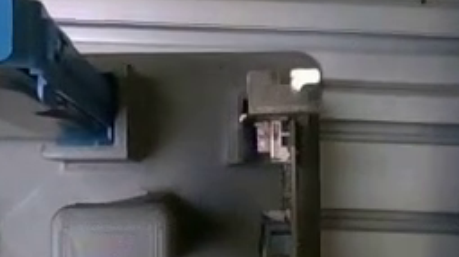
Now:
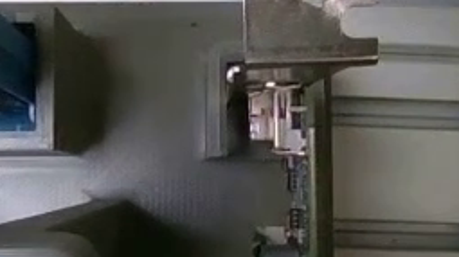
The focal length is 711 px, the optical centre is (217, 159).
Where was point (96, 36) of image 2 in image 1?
[149, 77]
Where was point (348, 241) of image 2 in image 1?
[333, 225]
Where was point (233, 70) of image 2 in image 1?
[245, 105]
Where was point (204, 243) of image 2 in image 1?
[226, 224]
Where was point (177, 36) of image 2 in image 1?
[207, 77]
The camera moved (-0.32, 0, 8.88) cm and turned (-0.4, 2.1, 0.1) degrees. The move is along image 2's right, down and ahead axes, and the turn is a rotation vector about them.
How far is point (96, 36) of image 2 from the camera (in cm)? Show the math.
Same point in image 1: (149, 77)
Lens distortion: small
With the camera's turn undone = (149, 77) rotated by (0.4, -2.1, -0.1) degrees = (122, 72)
Parallax in y = 72 - 36 = 36 px
Pixels from centre = 72 - 159 = -87 px
Depth = (focal length * move down - pixels from centre * move ahead) / parallax = (711 * 0 - (-87) * 8.88) / 36 = (0 - (-772.56)) / 36 = 772.56 / 36 = 21.5 cm
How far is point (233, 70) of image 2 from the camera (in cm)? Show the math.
Same point in image 1: (245, 105)
Lens distortion: small
With the camera's turn undone = (245, 105) rotated by (0.4, -2.1, -0.1) degrees = (219, 100)
Parallax in y = 100 - 70 = 30 px
Pixels from centre = 100 - 159 = -59 px
Depth = (focal length * move down - pixels from centre * move ahead) / parallax = (711 * 0 - (-59) * 8.88) / 30 = (0 - (-523.92)) / 30 = 523.92 / 30 = 17.5 cm
